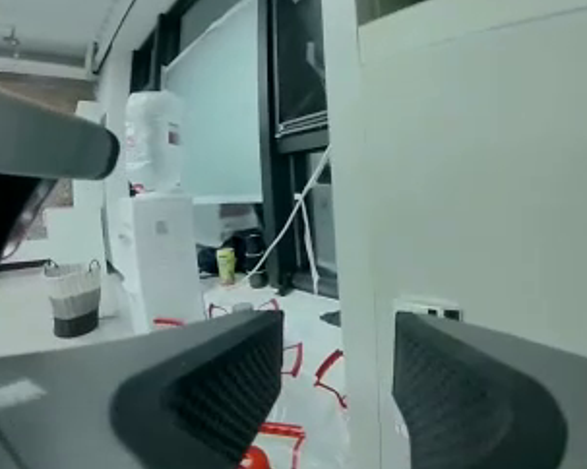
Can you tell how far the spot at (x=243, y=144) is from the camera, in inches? 63.2 inches
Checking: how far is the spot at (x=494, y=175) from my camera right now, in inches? 4.8 inches
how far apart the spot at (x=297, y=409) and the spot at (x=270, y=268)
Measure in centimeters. 90.1 centimeters
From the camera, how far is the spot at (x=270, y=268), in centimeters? 139.6 centimeters
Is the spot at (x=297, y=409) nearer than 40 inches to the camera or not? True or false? true
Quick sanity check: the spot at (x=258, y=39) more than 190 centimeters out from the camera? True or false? false
